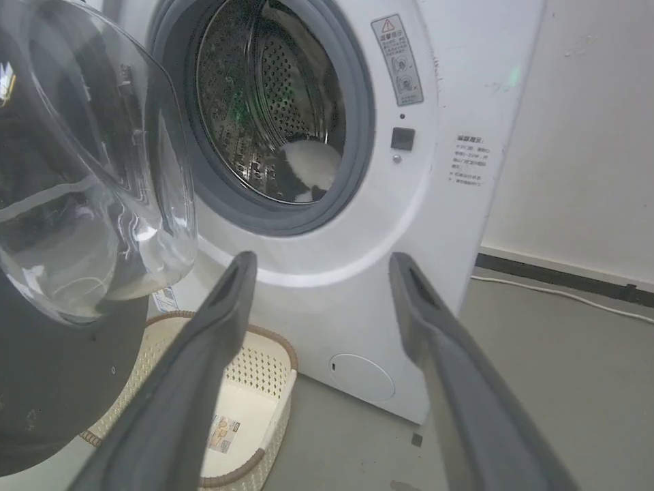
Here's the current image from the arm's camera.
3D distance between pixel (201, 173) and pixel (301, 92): 34.8 cm
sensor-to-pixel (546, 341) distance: 74.0 cm
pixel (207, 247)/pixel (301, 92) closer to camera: Pixel (207, 247)
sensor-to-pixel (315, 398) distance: 62.7 cm
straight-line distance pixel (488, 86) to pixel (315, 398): 56.7 cm
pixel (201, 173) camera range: 52.9 cm
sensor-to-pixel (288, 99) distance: 75.8 cm
